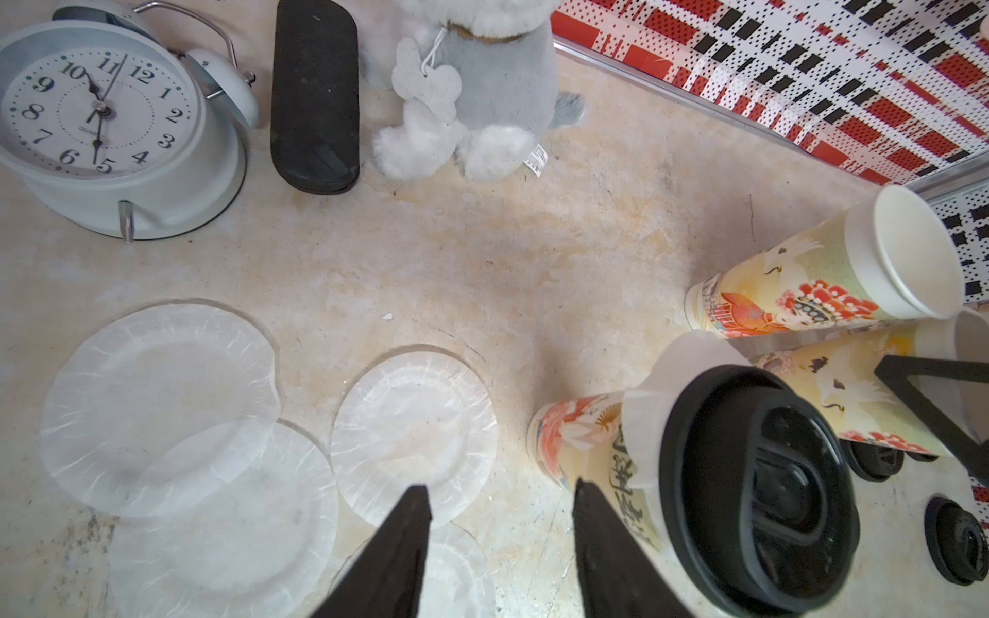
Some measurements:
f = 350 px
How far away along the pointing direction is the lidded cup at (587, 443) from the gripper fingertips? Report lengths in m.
~0.081 meters.

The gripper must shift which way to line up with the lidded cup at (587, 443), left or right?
Right.

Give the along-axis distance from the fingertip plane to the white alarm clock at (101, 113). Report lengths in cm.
~16.7 centimeters.

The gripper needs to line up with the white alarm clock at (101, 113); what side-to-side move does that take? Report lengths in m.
0.234 meters to the left.

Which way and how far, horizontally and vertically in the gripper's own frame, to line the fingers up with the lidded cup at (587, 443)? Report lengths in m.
0.050 meters to the right and 0.067 meters down.

